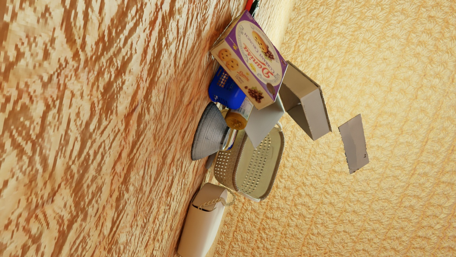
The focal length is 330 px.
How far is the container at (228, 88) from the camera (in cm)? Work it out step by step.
Edges: (214, 76), (239, 107)
Real size ≈ 8.5 cm
Size in the image = sqrt((239 - 214)^2 + (107 - 76)^2) = 40 px
Depth = focal length * real size / size in the image = 330 * 8.5 / 40 = 70.1 cm
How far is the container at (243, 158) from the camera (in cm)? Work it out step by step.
Edges: (244, 130), (244, 196)
Real size ≈ 20.2 cm
Size in the image = 196 - 130 = 66 px
Depth = focal length * real size / size in the image = 330 * 20.2 / 66 = 101.0 cm
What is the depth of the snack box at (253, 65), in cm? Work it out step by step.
Edges: (224, 30), (277, 95)
Real size ≈ 16.0 cm
Size in the image = sqrt((277 - 224)^2 + (95 - 30)^2) = 84 px
Depth = focal length * real size / size in the image = 330 * 16.0 / 84 = 62.9 cm
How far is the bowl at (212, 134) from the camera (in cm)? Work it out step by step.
Edges: (213, 102), (193, 160)
Real size ≈ 13.6 cm
Size in the image = sqrt((213 - 193)^2 + (160 - 102)^2) = 61 px
Depth = focal length * real size / size in the image = 330 * 13.6 / 61 = 73.6 cm
